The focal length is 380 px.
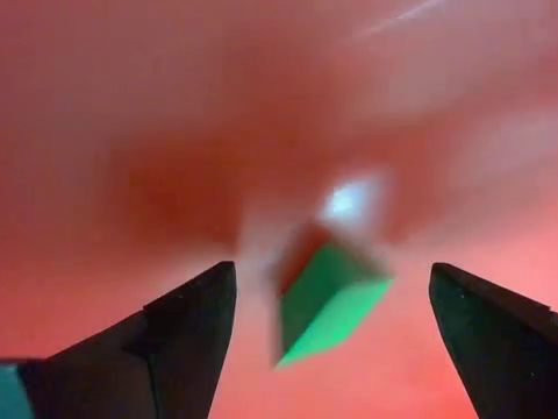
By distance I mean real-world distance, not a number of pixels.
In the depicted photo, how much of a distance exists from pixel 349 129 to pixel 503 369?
0.075m

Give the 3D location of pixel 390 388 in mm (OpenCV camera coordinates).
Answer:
(46, 74, 152)

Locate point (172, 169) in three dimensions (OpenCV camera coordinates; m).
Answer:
(-0.032, -0.012, 0.116)

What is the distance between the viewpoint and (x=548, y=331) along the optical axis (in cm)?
6.3

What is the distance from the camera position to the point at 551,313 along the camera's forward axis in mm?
70

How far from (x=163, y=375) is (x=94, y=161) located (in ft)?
0.246

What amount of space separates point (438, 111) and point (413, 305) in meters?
0.071

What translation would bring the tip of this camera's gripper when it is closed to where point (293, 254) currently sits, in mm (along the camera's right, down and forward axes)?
(-11, -5, 20)

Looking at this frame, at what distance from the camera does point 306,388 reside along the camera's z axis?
0.149m

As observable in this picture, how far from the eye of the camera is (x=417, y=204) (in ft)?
0.409

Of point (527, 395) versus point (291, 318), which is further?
point (291, 318)

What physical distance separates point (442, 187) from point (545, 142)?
0.037 metres

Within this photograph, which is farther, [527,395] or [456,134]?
[456,134]

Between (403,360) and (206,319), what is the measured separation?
100 mm

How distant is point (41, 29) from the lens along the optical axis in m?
0.102

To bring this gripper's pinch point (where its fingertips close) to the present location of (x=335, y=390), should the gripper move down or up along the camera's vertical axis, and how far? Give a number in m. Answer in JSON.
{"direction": "down", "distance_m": 0.053}

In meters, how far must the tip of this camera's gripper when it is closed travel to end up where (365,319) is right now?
0.041

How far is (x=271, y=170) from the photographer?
11.8 centimetres

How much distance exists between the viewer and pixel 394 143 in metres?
0.117

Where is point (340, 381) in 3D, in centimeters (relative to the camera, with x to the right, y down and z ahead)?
(2.5, 6.9, 14.9)

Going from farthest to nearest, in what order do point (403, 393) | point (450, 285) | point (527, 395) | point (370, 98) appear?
point (403, 393) > point (370, 98) > point (450, 285) > point (527, 395)

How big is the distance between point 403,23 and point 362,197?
53 millimetres

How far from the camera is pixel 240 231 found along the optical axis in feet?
0.409

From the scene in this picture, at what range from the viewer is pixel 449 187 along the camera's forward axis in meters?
0.123

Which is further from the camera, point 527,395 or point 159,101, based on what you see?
point 159,101

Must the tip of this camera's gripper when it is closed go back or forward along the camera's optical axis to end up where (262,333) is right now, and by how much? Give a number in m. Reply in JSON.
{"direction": "forward", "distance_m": 0.030}

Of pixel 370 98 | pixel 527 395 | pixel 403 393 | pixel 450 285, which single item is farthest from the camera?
pixel 403 393
